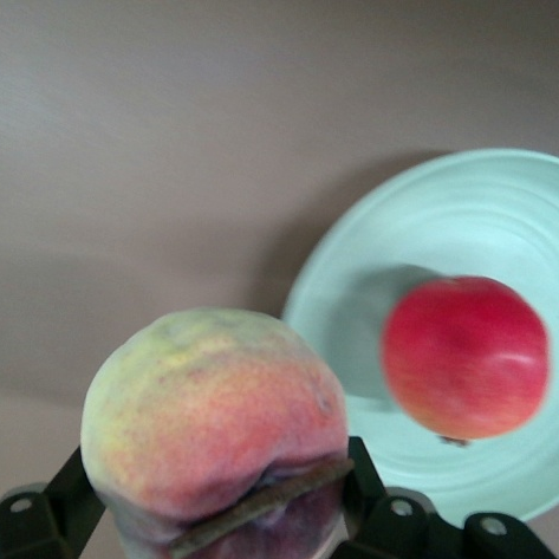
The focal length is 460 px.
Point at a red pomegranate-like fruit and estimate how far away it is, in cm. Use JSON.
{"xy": [466, 355], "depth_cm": 20.0}
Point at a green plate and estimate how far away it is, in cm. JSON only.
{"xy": [540, 200], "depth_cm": 25.4}
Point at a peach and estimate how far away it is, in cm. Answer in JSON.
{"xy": [215, 414], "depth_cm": 10.7}
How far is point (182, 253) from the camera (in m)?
0.245
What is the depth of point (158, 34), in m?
0.220
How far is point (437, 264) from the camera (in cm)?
26.2
